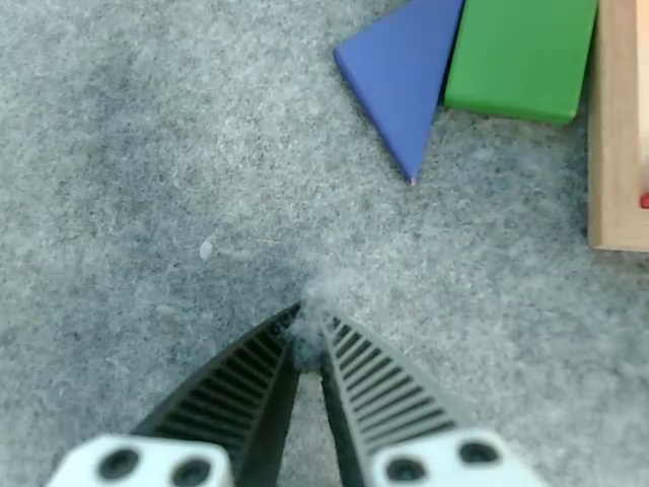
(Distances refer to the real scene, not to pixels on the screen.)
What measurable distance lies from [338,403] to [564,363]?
0.067 metres

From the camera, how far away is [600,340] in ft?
0.400

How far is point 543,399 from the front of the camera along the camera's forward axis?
122mm

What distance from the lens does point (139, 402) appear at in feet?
0.478

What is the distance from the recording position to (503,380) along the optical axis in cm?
12.5

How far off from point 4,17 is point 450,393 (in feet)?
0.686

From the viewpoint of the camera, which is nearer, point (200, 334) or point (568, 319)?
point (568, 319)

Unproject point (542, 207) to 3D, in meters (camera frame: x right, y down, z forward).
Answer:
(0.061, -0.010, 0.129)

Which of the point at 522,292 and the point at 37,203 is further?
the point at 37,203

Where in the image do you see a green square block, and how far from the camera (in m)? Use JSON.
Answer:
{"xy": [522, 56], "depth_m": 0.128}

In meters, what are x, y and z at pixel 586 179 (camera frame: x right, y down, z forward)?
(0.073, -0.018, 0.129)

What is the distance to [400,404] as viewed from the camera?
0.285ft

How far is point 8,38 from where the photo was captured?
0.173 m

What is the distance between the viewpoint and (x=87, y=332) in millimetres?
152

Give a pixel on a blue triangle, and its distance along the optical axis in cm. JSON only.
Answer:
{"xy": [406, 76], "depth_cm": 13.4}

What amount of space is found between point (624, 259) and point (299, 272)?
0.090 m

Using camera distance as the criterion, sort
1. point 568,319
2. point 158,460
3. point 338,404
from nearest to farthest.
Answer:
1. point 158,460
2. point 338,404
3. point 568,319

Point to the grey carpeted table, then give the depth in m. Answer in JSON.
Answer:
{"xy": [153, 152], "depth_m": 0.155}

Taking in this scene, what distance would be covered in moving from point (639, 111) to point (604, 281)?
0.150 ft

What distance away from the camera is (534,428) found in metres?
0.122
